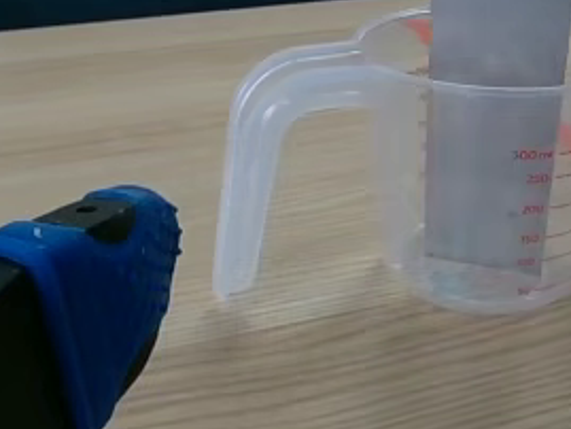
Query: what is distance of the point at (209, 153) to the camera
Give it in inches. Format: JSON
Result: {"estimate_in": 15.9}
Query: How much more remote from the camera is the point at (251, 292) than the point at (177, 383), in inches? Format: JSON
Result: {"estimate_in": 1.7}
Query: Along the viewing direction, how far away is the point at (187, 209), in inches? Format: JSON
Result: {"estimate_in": 14.0}
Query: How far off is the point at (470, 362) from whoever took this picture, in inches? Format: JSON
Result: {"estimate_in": 10.2}
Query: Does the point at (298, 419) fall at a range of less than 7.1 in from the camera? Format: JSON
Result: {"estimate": false}
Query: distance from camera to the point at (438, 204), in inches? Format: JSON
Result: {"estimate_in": 9.9}
